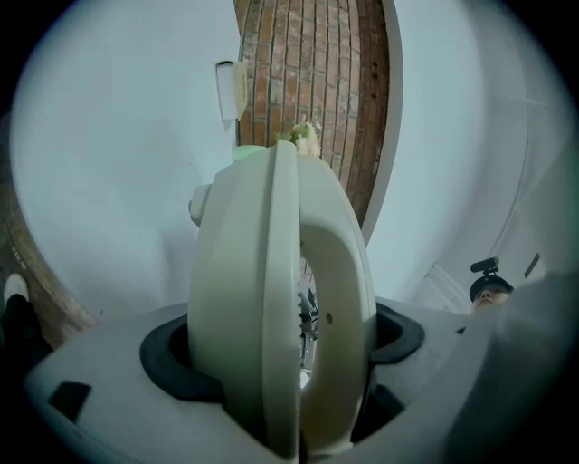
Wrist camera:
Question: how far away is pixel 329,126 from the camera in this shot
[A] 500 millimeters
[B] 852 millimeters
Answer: A

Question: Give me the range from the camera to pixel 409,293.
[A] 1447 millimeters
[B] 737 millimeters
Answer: A

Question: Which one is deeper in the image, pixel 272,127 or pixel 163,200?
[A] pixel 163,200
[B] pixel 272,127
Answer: B

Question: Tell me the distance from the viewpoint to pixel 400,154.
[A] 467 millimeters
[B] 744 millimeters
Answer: A

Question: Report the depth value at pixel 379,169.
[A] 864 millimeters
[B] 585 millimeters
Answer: B

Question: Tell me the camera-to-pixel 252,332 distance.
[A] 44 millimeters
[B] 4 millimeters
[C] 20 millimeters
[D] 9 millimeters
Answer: A

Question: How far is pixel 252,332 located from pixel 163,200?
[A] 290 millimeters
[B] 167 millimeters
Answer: B

